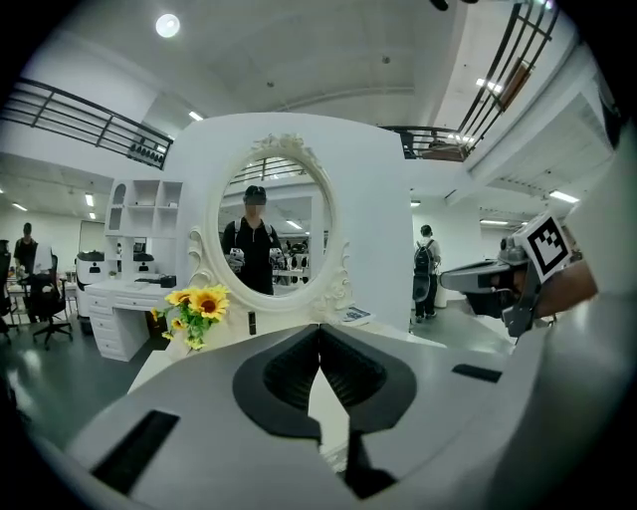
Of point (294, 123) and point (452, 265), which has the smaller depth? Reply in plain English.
Closer: point (294, 123)
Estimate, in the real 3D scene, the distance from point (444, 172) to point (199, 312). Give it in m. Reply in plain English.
It comes to 3.71 meters.
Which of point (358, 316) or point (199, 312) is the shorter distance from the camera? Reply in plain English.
The nearer one is point (199, 312).
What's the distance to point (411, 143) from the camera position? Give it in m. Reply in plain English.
I'd say 2.36 meters.
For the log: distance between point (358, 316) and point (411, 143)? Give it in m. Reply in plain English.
approx 3.50 meters
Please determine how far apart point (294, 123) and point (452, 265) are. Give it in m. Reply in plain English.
They're about 4.30 meters apart.
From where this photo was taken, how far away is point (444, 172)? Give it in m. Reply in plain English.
I'd estimate 2.18 meters.
